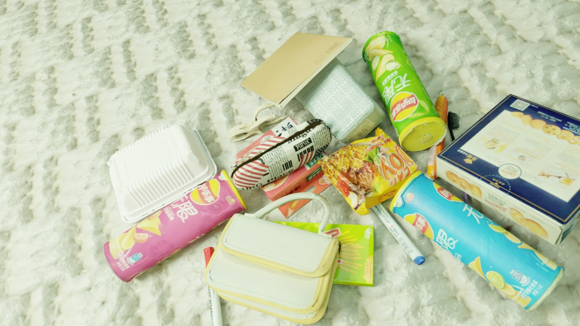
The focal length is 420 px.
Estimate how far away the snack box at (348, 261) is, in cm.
59.9
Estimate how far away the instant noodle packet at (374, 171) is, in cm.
62.7
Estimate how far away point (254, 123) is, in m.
0.69
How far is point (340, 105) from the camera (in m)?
0.62
